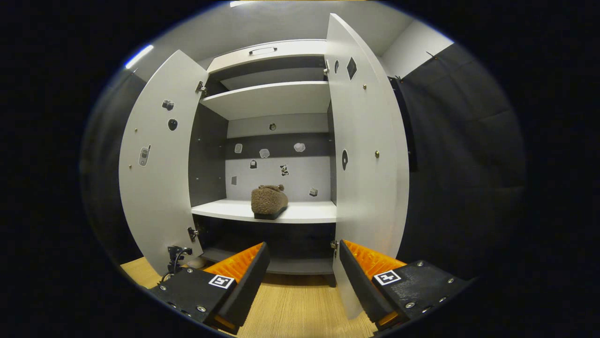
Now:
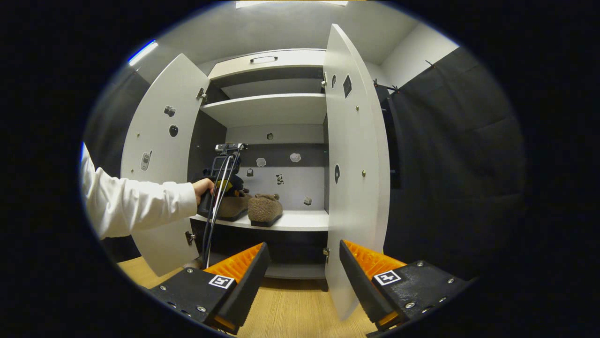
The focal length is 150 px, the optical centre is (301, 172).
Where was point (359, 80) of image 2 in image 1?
[364, 61]
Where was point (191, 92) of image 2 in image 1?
[190, 85]
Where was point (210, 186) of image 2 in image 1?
moved
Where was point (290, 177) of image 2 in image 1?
[295, 168]
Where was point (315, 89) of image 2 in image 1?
[317, 77]
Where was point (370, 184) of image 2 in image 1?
[385, 165]
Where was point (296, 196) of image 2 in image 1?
[301, 188]
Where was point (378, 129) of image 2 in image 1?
[389, 106]
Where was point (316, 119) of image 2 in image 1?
[319, 108]
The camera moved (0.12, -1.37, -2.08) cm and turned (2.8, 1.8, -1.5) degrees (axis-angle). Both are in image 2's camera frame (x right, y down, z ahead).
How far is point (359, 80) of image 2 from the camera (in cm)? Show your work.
In image 1: (364, 61)
Lens distortion: too large to triangulate
Depth ≈ 16.7 cm
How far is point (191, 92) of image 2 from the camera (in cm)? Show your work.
In image 1: (190, 85)
Lens distortion: too large to triangulate
Depth ≈ 35.1 cm
